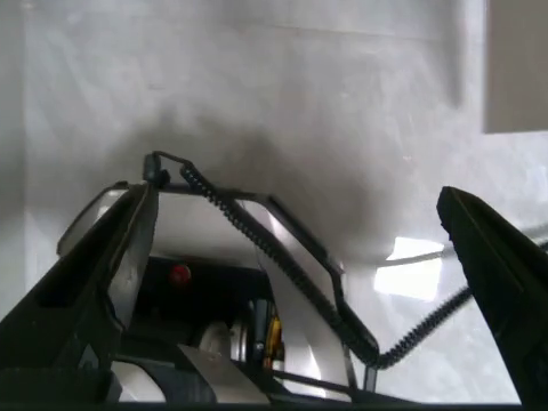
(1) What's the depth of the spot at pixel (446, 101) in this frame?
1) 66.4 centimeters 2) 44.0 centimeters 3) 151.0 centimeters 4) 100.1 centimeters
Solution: 1
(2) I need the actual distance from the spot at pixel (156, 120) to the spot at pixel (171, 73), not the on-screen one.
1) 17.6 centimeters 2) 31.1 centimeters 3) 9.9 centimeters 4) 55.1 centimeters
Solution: 3
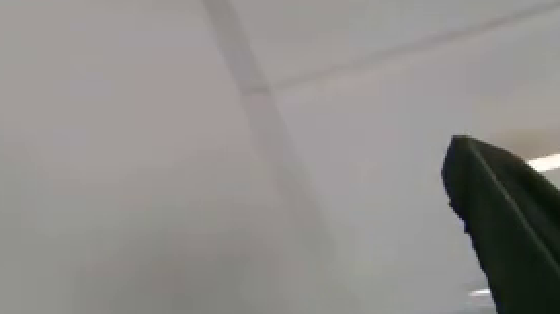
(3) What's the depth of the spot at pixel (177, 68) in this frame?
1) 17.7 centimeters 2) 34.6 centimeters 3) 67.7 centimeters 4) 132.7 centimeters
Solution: 2
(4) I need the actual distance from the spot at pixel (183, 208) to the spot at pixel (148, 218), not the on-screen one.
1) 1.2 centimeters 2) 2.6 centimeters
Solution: 2
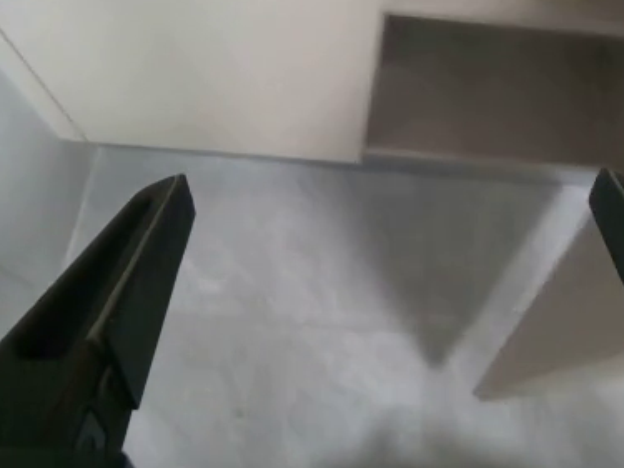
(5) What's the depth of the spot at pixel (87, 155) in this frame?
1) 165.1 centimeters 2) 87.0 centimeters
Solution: 2
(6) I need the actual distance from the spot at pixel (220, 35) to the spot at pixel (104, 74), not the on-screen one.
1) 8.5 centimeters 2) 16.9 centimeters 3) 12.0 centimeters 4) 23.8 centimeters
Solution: 2
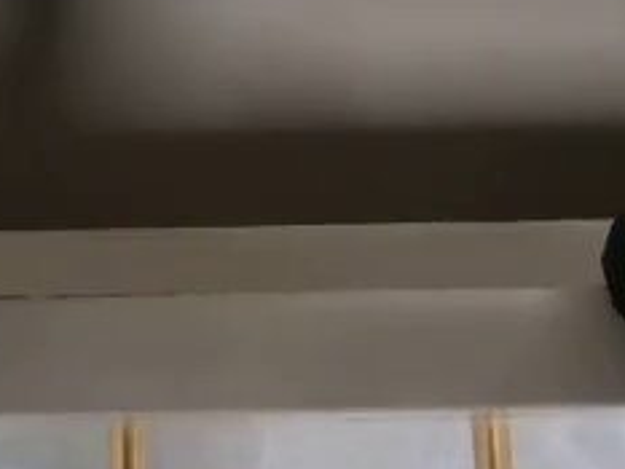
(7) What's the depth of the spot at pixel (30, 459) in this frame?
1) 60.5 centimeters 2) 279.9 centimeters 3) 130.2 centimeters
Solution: 1
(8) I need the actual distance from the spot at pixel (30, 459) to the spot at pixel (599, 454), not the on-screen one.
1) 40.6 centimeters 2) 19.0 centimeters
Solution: 1
